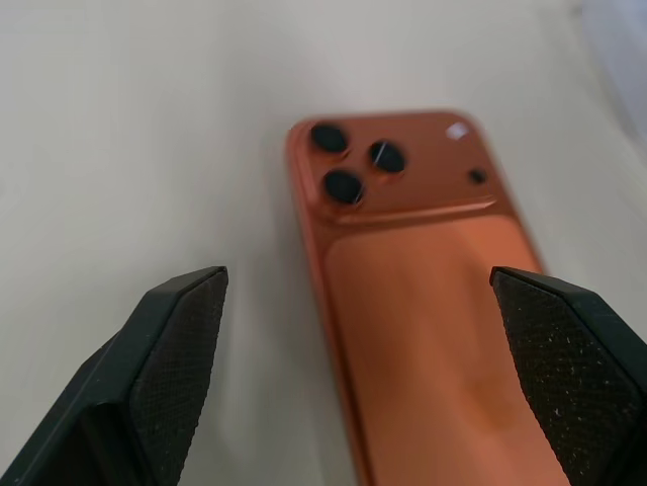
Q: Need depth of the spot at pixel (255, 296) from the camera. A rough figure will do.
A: Close to 11 centimeters.
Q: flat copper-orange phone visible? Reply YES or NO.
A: YES
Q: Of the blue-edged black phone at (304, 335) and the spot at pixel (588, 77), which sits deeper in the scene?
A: I can't spot any blue-edged black phone.
